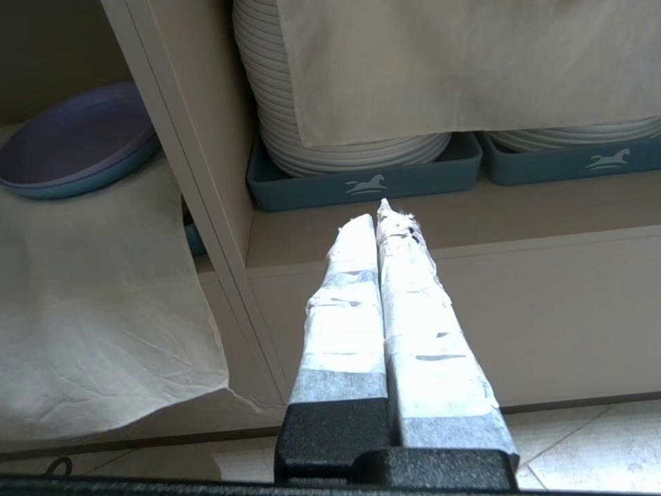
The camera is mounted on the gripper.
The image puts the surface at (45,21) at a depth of sixty-one centimetres.
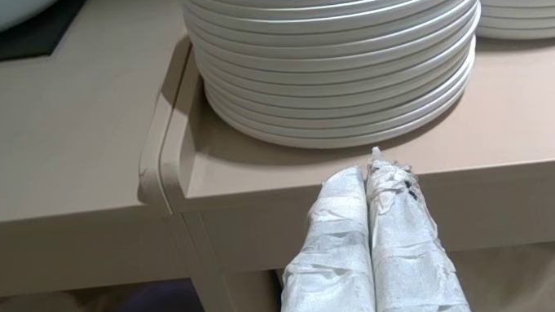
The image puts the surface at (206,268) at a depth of forty-six centimetres.
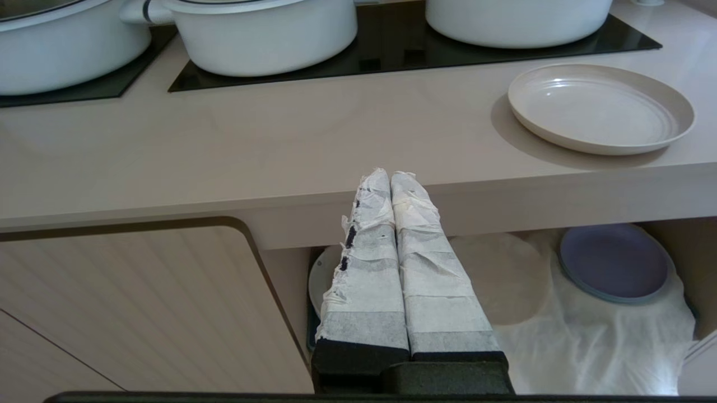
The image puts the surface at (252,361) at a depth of seventy centimetres.
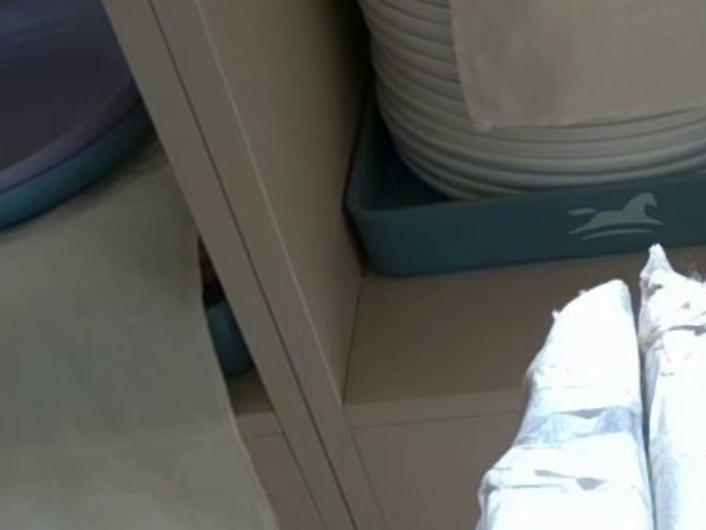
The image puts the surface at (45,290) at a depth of forty-seven centimetres.
